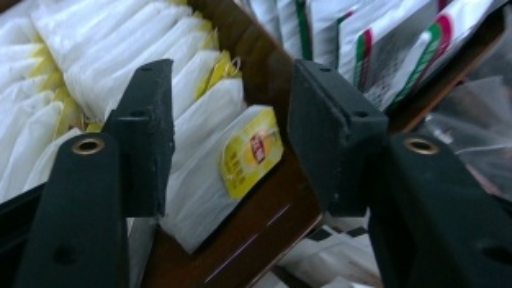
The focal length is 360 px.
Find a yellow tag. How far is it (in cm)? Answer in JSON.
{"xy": [252, 154], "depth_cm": 13.9}
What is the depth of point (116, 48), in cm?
13.1
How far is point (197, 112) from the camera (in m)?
0.13
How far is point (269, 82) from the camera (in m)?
0.14
